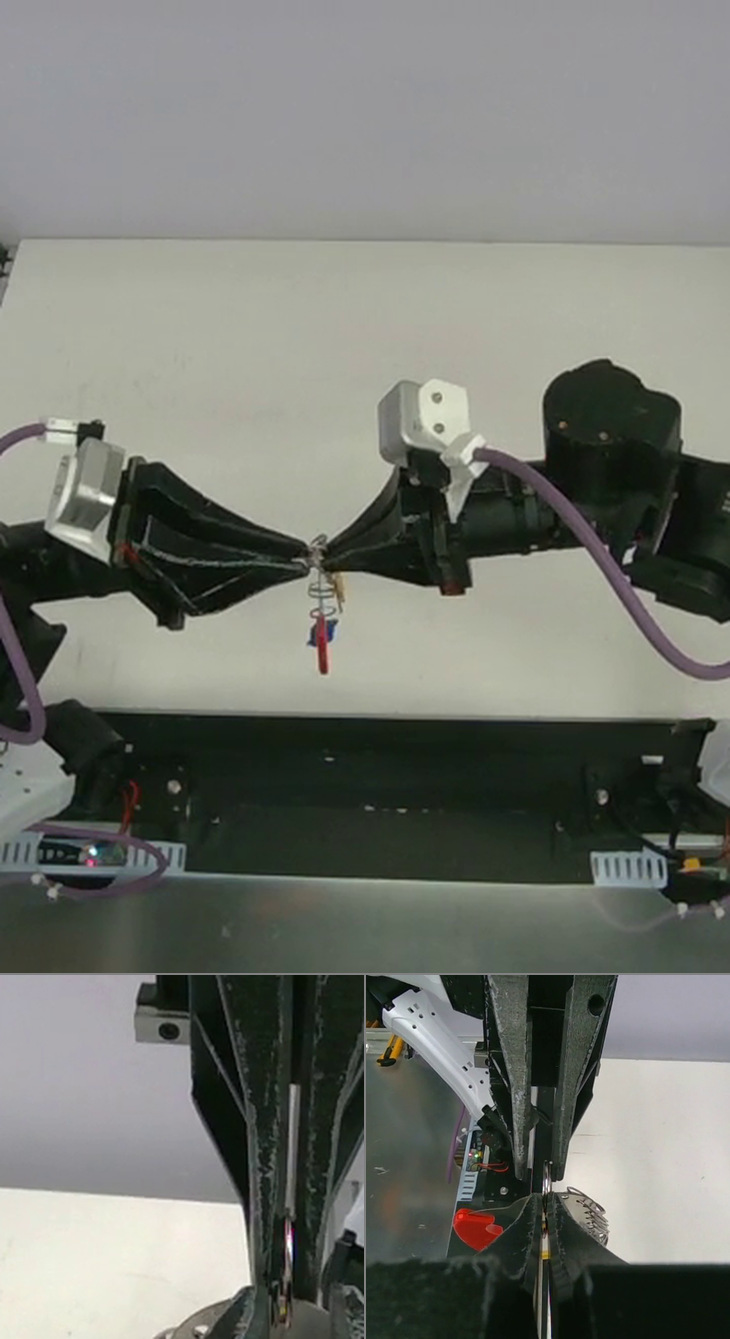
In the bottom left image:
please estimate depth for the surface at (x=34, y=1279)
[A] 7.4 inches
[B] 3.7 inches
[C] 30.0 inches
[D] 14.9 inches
C
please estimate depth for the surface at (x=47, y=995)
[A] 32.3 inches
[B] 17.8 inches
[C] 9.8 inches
A
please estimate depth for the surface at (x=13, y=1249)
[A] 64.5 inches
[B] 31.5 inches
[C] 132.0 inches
B
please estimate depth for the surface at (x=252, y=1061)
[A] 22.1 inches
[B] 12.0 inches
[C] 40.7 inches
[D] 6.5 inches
D
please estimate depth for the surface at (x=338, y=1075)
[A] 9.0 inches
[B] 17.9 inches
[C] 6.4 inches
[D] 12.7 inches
C
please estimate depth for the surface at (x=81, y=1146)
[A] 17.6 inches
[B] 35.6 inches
B
